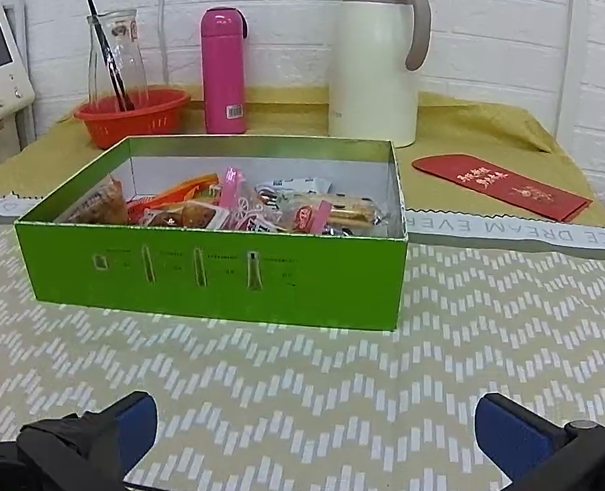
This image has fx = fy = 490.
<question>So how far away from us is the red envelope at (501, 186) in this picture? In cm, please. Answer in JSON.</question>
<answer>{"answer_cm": 56.5}</answer>
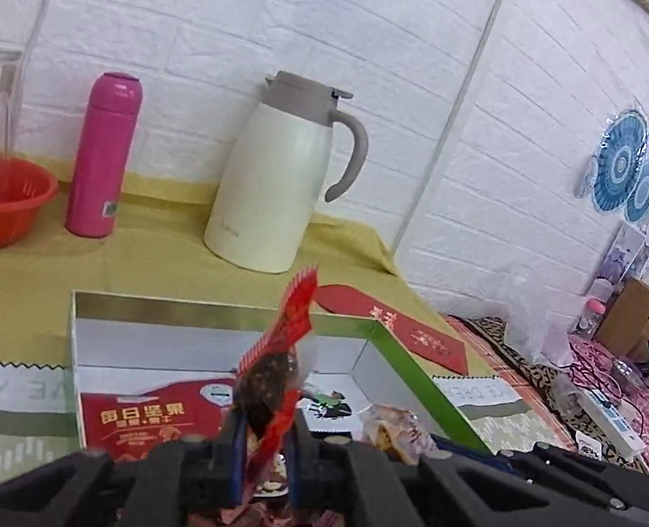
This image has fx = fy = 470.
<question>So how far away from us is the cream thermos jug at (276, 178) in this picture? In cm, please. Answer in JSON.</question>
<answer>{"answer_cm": 57.8}</answer>
